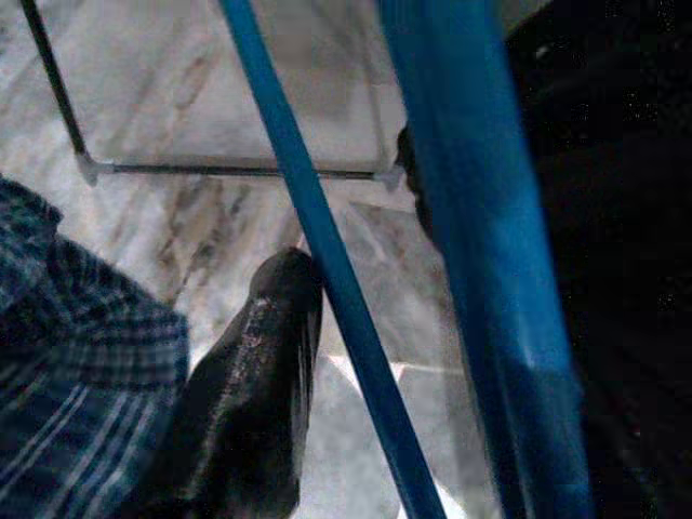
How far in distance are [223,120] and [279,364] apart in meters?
0.86

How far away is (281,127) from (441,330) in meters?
0.76

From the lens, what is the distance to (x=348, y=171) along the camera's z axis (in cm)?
85.1

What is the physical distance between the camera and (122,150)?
78.3cm

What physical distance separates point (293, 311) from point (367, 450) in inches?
28.15

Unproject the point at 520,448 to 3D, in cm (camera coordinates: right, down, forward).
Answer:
(2.5, 2.7, 6.2)

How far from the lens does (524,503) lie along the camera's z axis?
0.206 feet

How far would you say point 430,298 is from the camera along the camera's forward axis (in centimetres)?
82.3

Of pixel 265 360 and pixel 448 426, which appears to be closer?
pixel 265 360

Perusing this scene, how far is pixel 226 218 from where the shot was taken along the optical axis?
2.578ft

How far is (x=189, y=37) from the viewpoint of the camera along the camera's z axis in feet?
2.90

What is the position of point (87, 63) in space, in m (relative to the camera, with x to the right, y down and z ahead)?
(-0.482, -0.358, 0.821)

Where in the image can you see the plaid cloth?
(65, 323)

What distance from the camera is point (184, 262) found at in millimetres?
749

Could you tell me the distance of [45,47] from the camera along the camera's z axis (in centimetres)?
64.3

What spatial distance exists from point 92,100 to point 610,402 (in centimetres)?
94.2

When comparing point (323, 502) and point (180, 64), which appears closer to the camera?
point (323, 502)
